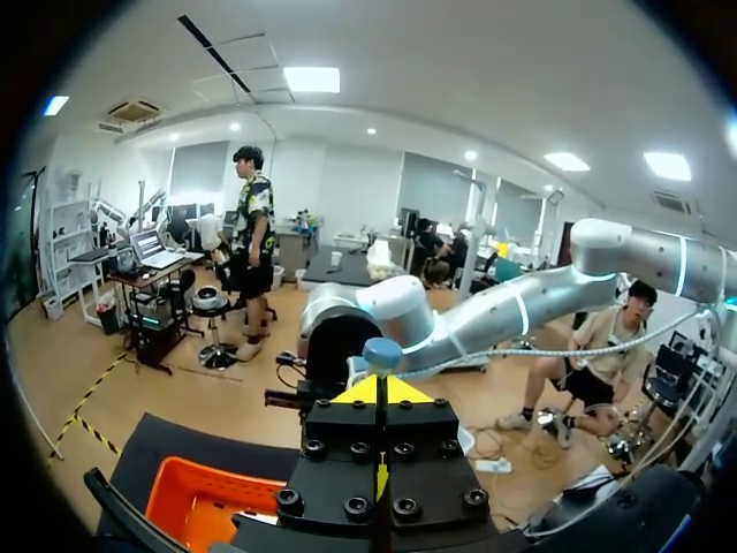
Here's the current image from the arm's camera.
(1) How far off is the surface at x=422, y=341 from whoever took this picture?
A. 37 centimeters B. 18 centimeters
Solution: A. 37 centimeters
(2) Which lies at the greater depth: the surface at x=321, y=275 or the surface at x=281, y=267?
A. the surface at x=281, y=267 B. the surface at x=321, y=275
Solution: A. the surface at x=281, y=267
(3) Which one's nearer, the surface at x=515, y=462 or the surface at x=326, y=120?
A. the surface at x=326, y=120 B. the surface at x=515, y=462
Solution: B. the surface at x=515, y=462
(4) Please estimate how far the surface at x=422, y=341 lies from the surface at x=326, y=120.
A. 383 centimeters B. 741 centimeters
Solution: A. 383 centimeters
(5) What depth would a depth sensor at the camera report for the surface at x=198, y=186?
A. 384 centimeters B. 154 centimeters C. 244 centimeters
Solution: A. 384 centimeters
